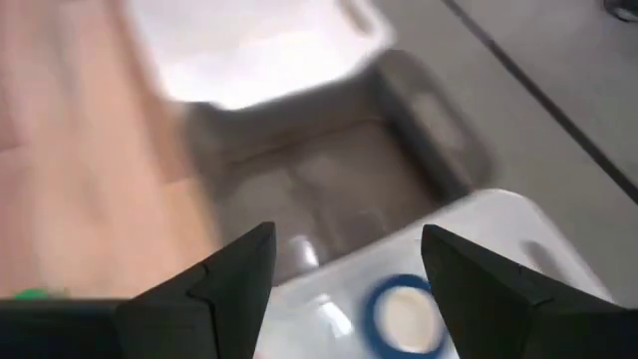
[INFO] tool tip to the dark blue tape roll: 5.0 inches
